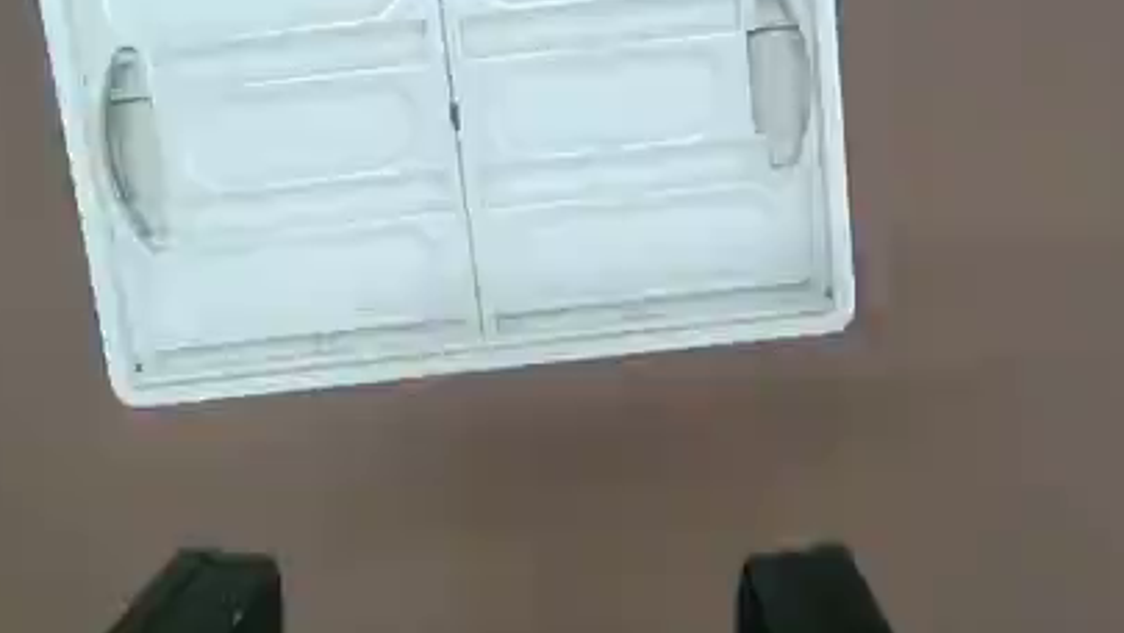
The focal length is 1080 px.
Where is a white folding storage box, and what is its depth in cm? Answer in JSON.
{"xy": [495, 101], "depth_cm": 59.4}
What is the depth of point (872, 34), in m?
0.61
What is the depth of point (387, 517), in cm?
65.7
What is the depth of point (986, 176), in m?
0.63
